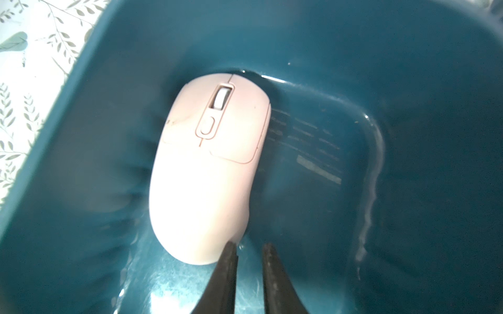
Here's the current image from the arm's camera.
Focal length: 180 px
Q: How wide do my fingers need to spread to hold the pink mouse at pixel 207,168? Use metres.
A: 0.054 m
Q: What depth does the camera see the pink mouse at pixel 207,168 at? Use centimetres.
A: 9.1 cm
